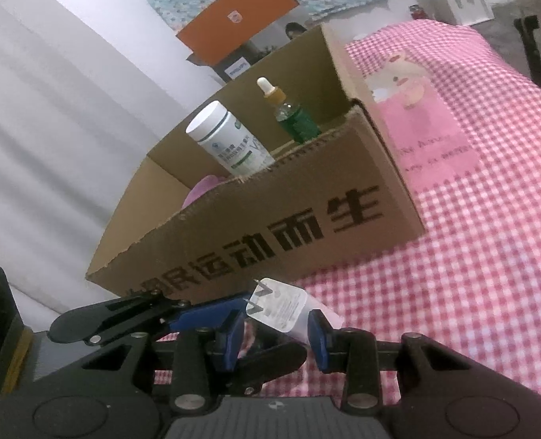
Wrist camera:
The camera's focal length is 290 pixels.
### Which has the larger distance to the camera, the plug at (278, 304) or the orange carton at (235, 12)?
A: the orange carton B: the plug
A

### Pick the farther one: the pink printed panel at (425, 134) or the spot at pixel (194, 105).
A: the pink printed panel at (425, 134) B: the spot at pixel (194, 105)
B

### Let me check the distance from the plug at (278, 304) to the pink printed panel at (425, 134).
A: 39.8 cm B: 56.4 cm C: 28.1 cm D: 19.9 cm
D

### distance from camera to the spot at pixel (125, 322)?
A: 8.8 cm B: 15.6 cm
B

